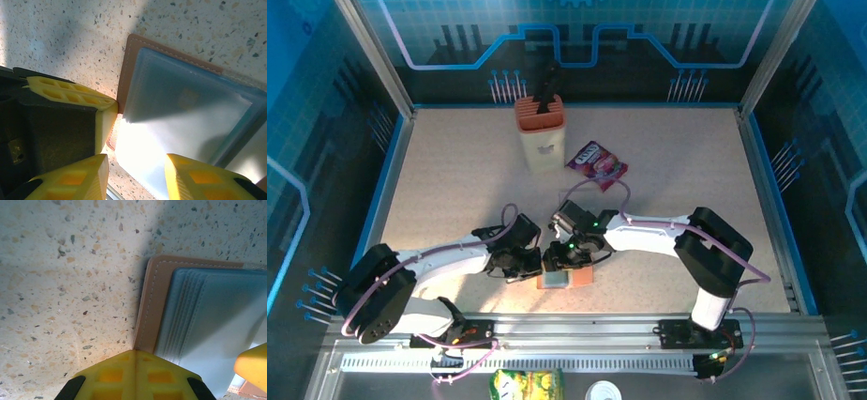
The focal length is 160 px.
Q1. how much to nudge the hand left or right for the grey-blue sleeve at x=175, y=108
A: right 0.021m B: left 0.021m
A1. A

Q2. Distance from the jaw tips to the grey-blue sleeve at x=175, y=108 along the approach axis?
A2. 0.011m

